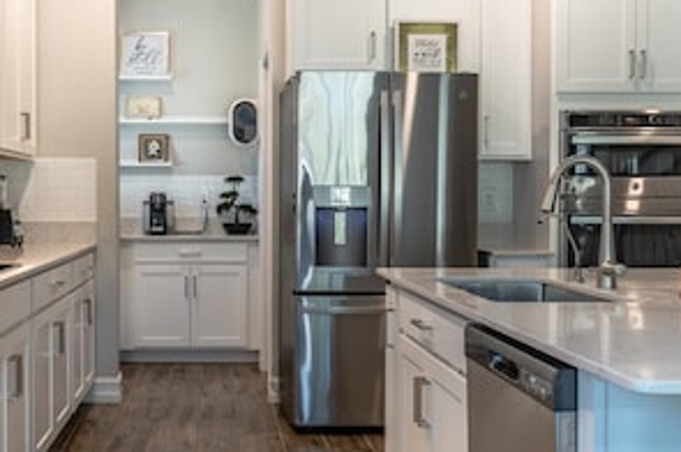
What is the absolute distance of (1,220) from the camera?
383 centimetres

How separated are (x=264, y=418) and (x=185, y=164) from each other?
2.36 m

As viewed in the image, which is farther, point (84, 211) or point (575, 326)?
point (84, 211)

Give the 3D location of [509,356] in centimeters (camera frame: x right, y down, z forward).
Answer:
(34, 27, 169)

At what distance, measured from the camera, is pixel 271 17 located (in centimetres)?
466

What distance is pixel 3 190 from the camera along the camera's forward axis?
4117 mm

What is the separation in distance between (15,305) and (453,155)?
7.61 ft

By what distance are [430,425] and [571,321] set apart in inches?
30.2

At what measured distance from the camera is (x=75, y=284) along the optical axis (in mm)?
3668

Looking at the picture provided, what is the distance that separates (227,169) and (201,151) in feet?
0.79

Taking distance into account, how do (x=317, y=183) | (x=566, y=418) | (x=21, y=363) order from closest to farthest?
(x=566, y=418) → (x=21, y=363) → (x=317, y=183)

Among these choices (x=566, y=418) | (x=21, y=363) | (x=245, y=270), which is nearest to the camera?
(x=566, y=418)

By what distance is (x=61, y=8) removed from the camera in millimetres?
4217

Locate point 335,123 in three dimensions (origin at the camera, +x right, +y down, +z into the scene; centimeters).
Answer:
(-4, -52, 395)

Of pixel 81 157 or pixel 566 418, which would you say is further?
pixel 81 157

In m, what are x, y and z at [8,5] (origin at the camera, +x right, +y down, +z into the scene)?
(-1.59, -1.06, 3.54)

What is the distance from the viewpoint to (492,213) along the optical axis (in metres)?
4.78

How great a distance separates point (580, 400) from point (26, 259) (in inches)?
93.3

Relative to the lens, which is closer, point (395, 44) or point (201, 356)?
point (395, 44)

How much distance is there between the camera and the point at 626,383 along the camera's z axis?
124cm

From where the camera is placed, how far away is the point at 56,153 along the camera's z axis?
4.22 m

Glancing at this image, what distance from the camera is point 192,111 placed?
19.1 ft

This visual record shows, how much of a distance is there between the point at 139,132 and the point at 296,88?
2.20m
